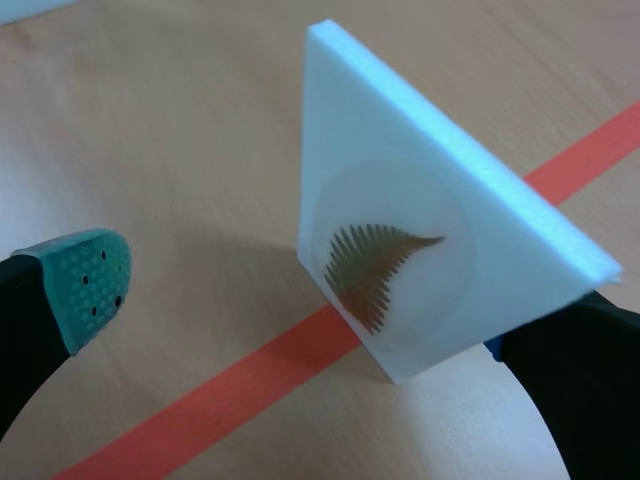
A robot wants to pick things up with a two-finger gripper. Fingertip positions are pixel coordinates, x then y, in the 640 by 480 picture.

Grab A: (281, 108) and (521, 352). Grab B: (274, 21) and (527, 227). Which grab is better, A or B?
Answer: A

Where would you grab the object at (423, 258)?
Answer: [[295, 93], [521, 370]]

